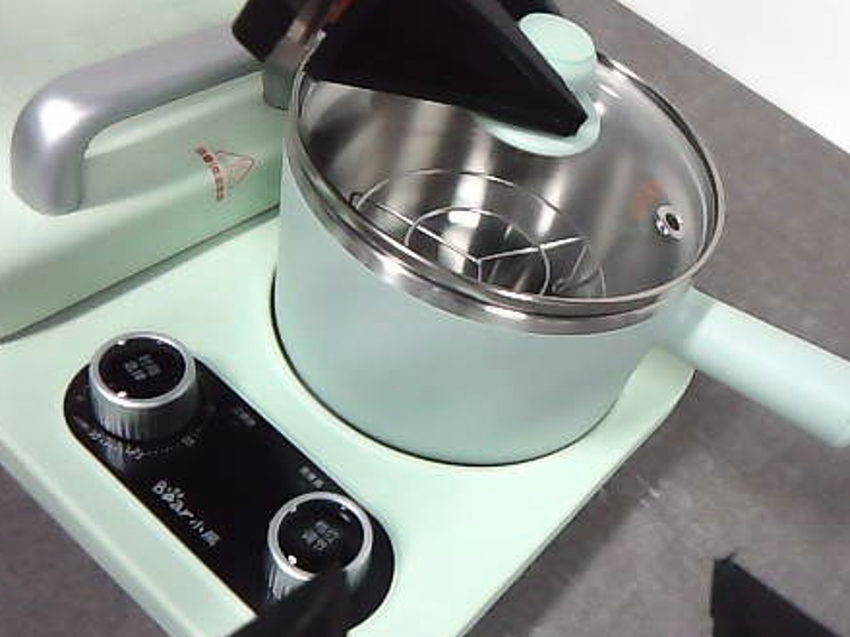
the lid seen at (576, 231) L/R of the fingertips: Right.
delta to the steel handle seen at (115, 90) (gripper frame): Left by 14.1 cm, then up by 5.7 cm, then forward by 20.9 cm.
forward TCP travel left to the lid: 26.6 cm.
